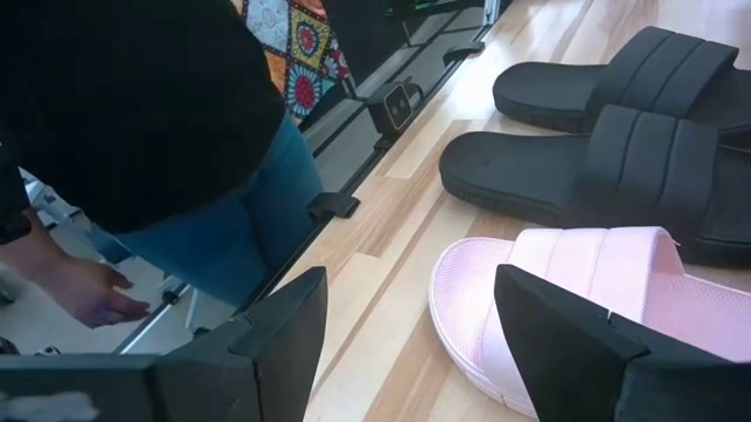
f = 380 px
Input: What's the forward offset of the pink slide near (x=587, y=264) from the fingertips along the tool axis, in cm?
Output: 7.6 centimetres.
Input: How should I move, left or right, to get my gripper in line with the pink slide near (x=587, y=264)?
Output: Right.
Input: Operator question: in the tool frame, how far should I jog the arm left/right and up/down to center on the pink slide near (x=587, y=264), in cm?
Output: Right 9.7 centimetres, down 3.7 centimetres.
